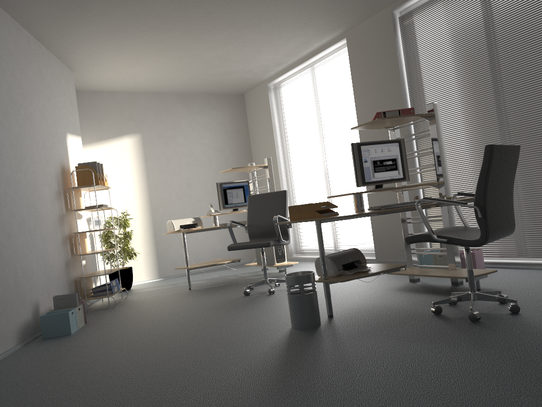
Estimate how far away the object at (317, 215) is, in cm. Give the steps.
Opposite edges: (289, 217), (337, 212)
Actual size: about 37.4 cm
Size in the image = sqrt((337 - 289)^2 + (217 - 212)^2) = 48 px
Focal length: about 470 px
Depth = focal length * actual size / size in the image = 470 * 37.4 / 48 = 366.2 cm
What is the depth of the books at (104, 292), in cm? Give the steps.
Opposite edges: (90, 296), (120, 287)
Actual size: about 35.8 cm
Size in the image = sqrt((120 - 90)^2 + (296 - 287)^2) = 31 px
Depth = focal length * actual size / size in the image = 470 * 35.8 / 31 = 542.8 cm
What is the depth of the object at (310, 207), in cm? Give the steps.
Opposite edges: (288, 210), (337, 206)
Actual size: about 37.9 cm
Size in the image = sqrt((337 - 288)^2 + (210 - 206)^2) = 49 px
Depth = focal length * actual size / size in the image = 470 * 37.9 / 49 = 363.5 cm
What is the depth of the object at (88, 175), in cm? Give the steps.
Opposite edges: (76, 182), (104, 182)
Actual size: about 31.8 cm
Size in the image = 104 - 76 = 28 px
Depth = focal length * actual size / size in the image = 470 * 31.8 / 28 = 533.8 cm
